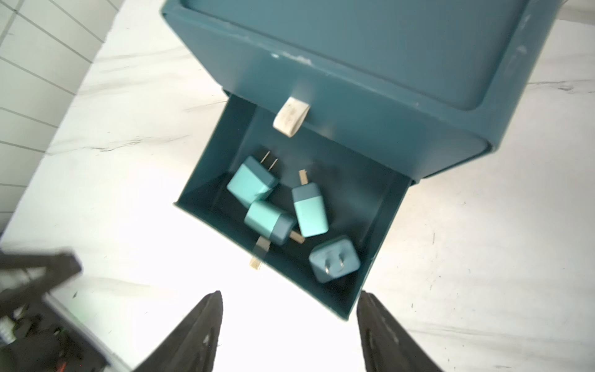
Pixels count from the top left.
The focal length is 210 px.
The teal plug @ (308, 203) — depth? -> Maybe 0.226 m.
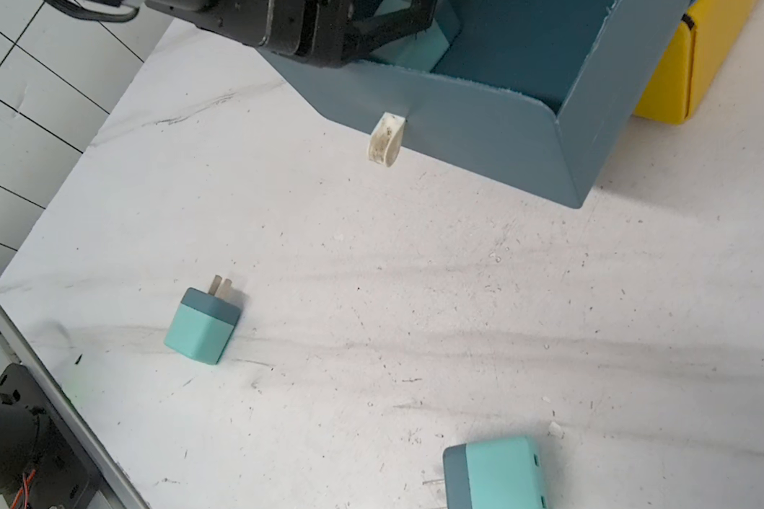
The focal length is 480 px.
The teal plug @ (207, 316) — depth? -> Maybe 0.360 m.
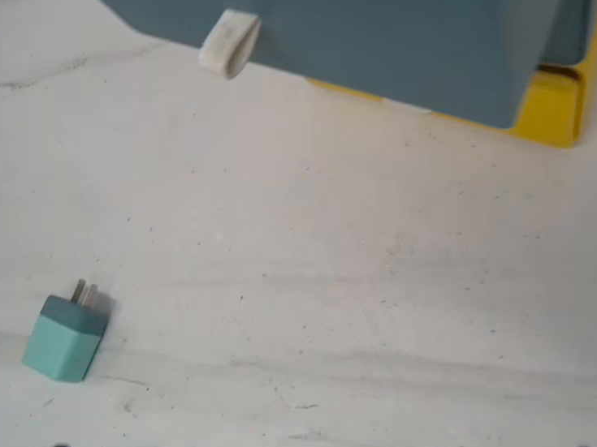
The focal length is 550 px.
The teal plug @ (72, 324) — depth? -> Maybe 0.367 m.
